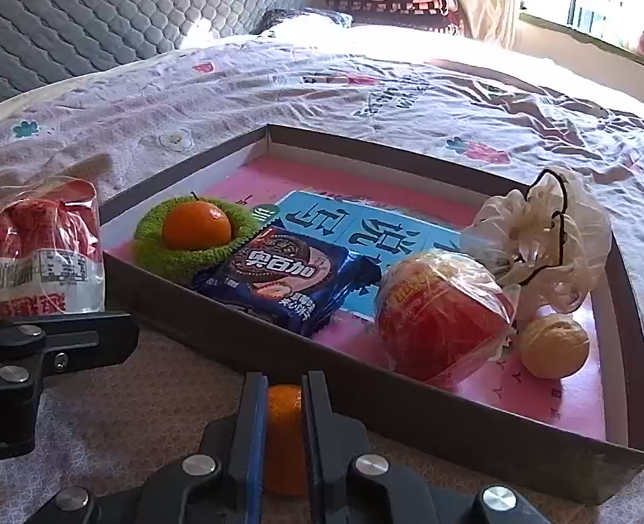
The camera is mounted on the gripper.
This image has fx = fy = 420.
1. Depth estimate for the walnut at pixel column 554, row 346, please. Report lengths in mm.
approximately 158 mm
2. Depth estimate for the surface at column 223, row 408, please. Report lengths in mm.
approximately 158 mm
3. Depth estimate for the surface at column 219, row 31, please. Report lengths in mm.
approximately 1055 mm
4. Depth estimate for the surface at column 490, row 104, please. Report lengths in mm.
approximately 613 mm
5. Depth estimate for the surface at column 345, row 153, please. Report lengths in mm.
approximately 351 mm
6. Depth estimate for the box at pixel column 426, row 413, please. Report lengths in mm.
approximately 136 mm
